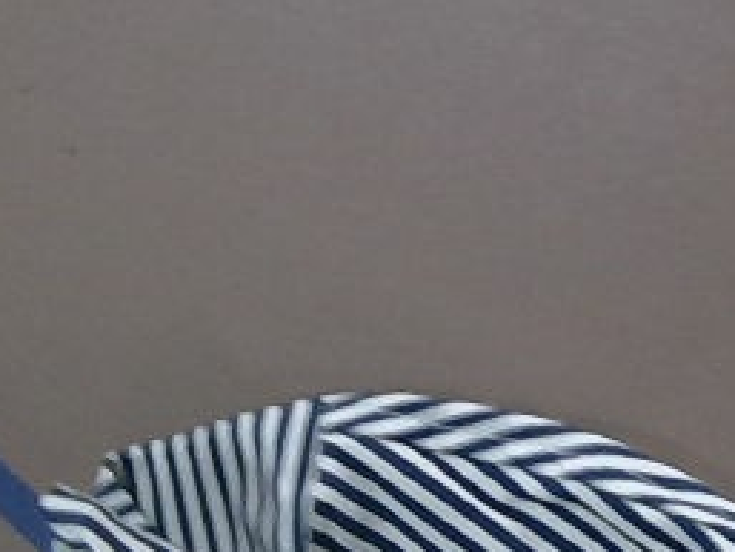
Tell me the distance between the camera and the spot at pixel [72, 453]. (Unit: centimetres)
32
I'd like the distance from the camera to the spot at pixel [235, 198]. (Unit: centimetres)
32
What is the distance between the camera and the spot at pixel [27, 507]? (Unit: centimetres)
32
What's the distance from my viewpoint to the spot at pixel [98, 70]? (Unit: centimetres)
34
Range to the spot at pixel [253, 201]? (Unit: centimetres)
32
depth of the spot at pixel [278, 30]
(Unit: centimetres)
32
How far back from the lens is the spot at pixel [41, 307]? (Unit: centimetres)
33
